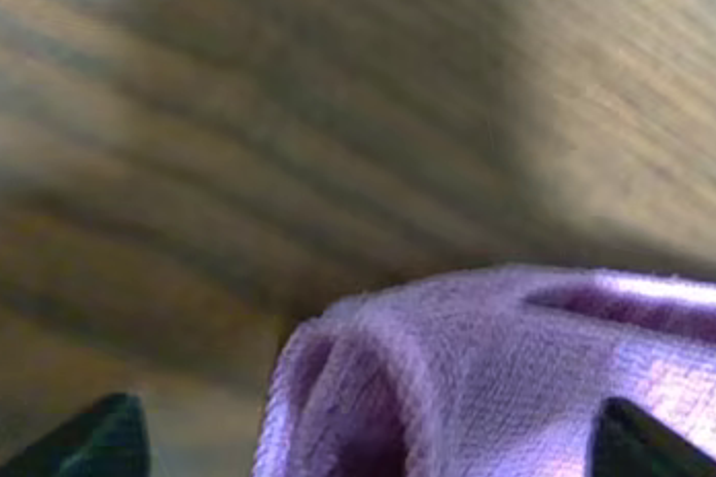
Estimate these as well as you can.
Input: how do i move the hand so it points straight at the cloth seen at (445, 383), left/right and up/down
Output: 0.5 in right and 0.0 in up, then it's aligned.
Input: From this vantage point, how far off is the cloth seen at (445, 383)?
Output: It's roughly 4.0 in from the lens.
